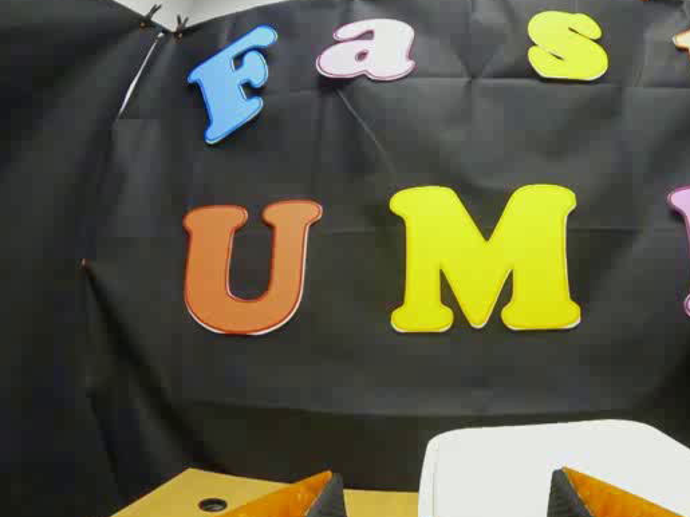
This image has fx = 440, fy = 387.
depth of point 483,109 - 30 in
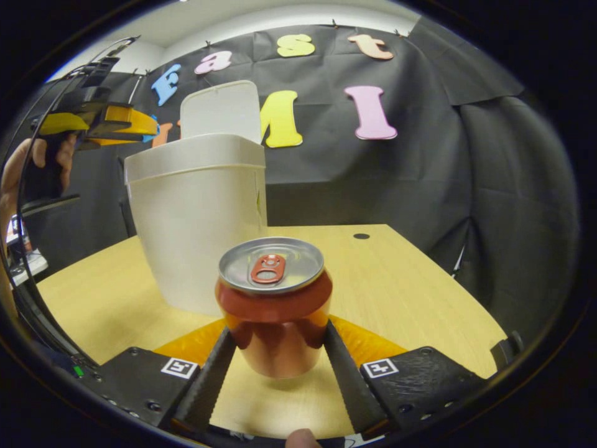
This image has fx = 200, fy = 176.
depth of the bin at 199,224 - 9 in
